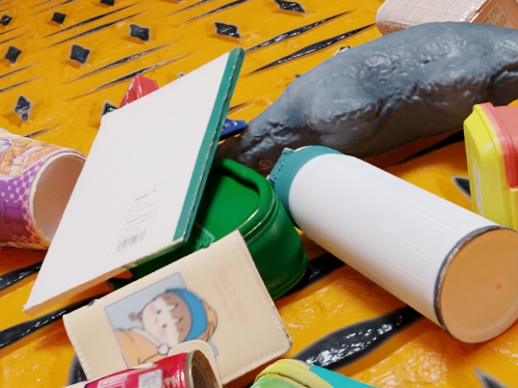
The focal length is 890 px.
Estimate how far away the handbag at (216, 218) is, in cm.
60.2
